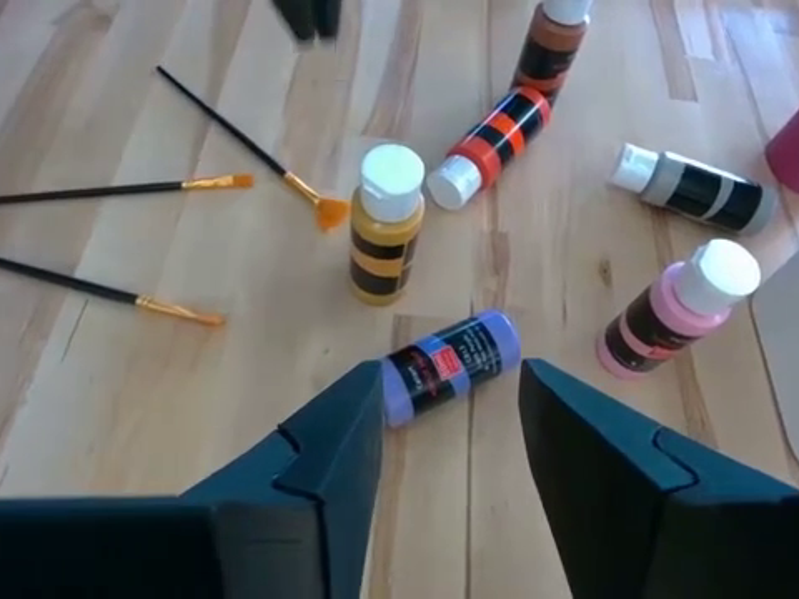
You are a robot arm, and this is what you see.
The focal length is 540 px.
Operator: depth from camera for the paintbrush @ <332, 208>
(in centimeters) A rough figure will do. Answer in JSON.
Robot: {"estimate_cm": 33}
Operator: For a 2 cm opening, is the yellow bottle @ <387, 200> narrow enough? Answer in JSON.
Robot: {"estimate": false}
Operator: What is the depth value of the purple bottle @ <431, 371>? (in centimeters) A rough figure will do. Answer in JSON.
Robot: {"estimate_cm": 26}
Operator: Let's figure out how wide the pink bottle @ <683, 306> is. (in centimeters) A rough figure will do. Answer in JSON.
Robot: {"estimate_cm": 3}
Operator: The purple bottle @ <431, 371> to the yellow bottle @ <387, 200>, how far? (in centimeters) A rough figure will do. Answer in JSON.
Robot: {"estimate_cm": 8}
